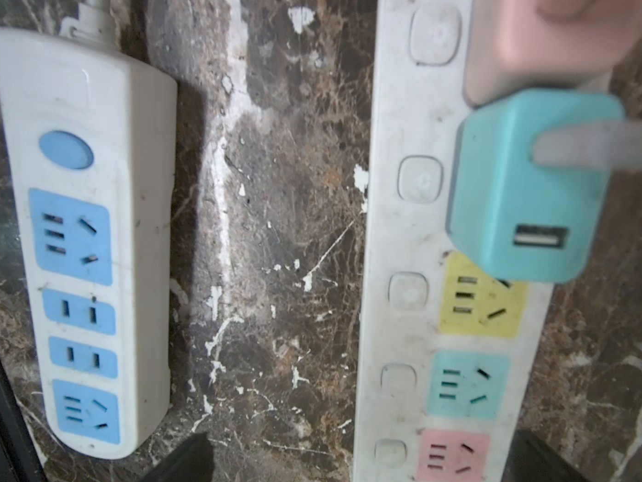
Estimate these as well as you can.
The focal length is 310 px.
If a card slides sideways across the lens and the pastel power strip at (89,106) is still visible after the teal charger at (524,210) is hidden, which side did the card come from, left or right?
right
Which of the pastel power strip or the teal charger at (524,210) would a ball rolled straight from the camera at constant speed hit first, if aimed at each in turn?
the teal charger
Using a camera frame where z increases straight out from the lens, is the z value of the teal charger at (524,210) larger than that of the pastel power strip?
no
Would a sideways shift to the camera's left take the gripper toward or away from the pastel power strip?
toward
